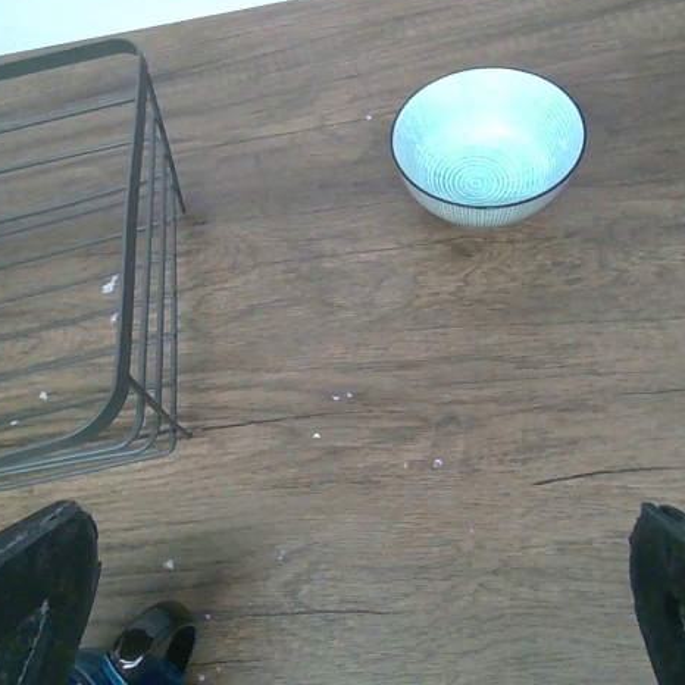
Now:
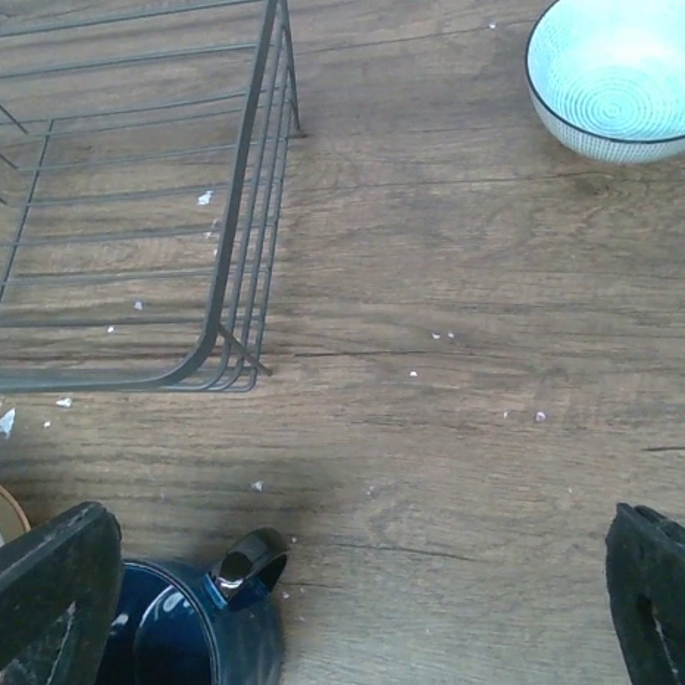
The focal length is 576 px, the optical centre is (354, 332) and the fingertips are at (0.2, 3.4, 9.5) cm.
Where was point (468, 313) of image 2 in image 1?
[364, 373]
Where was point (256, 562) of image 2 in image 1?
[157, 637]
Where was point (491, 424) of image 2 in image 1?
[393, 475]
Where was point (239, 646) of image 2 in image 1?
out of view
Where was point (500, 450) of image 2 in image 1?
[403, 500]
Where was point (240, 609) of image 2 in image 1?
out of view
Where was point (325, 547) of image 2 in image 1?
[240, 620]
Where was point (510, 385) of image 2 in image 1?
[408, 437]
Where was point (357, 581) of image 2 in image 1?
[274, 651]
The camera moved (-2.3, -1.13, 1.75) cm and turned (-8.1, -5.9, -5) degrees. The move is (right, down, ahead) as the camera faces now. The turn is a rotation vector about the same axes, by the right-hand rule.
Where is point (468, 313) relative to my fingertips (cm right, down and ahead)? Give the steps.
Same point in image 1: (364, 373)
Lens distortion: small
Corrected for the turn = (364, 373) rotated by (8.1, 5.9, 5) degrees = (424, 295)
Shift in x = 424 - 468 = -44 px
Pixels from centre = 424 - 354 = 70 px
Depth = (focal length * move right - pixels from centre * move ahead) / shift = (576 * (-2.3) - 70 * 1.75) / (-44) = (-1324.8 - 122.5) / (-44) = -1447.3 / (-44) = 32.9 cm
Right of the camera = (x - centre x) * depth / focal length = (468 - 354) * 32.9 / 576 = 6.5 cm
Down from the camera = (y - centre y) * depth / focal length = (313 - 332) * 32.9 / 576 = -1.1 cm
From the fingertips = (right, down, depth) - fingertips = (6.5, -1.1, 32.9) - (0.2, 3.4, 9.5) = (6.3, -4.5, 23.4) cm
Would the fingertips close on that exact spot? no
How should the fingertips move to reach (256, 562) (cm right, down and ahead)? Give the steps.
Same point in image 1: (157, 637)
Lens distortion: small
Corrected for the turn = (157, 637) rotated by (8.1, 5.9, 5) degrees = (211, 518)
Shift in x = 211 - 256 = -45 px
Pixels from centre = 211 - 354 = -143 px
Depth = (focal length * move right - pixels from centre * move ahead) / shift = (576 * (-2.3) - (-143) * 1.75) / (-45) = (-1324.8 - (-250.25)) / (-45) = -1074.55 / (-45) = 23.9 cm
Right of the camera = (x - centre x) * depth / focal length = (256 - 354) * 23.9 / 576 = -4.1 cm
Down from the camera = (y - centre y) * depth / focal length = (562 - 332) * 23.9 / 576 = 9.5 cm
From the fingertips = (right, down, depth) - fingertips = (-4.1, 9.5, 23.9) - (0.2, 3.4, 9.5) = (-4.3, 6.1, 14.4) cm
Would the fingertips close on that exact spot? no
